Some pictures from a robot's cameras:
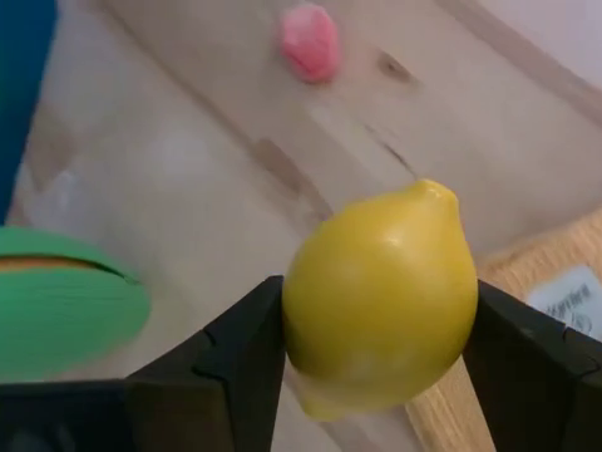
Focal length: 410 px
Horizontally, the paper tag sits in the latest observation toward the right.
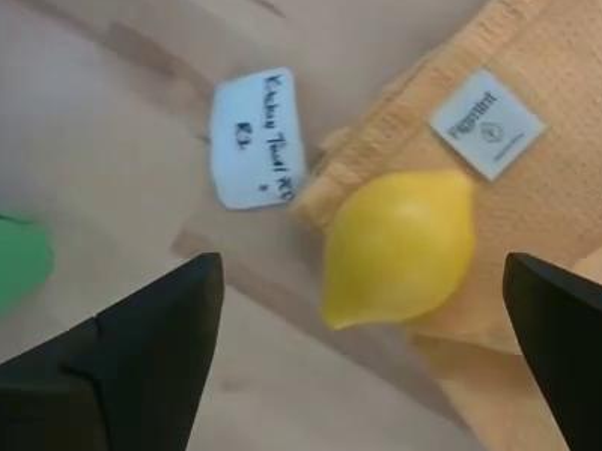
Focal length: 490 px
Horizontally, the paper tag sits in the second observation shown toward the right.
